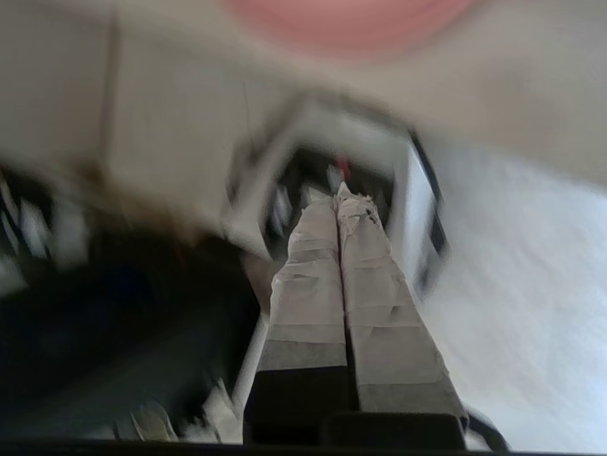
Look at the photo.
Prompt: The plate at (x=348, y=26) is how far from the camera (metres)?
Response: 0.232 metres

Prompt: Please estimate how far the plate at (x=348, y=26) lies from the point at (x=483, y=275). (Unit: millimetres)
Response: 1057 millimetres

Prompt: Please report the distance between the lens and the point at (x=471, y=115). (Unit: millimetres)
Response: 221 millimetres

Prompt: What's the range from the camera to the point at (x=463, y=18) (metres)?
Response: 0.209 metres

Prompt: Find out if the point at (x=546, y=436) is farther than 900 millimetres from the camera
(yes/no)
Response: Yes

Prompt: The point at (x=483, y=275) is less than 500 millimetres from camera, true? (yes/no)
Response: No

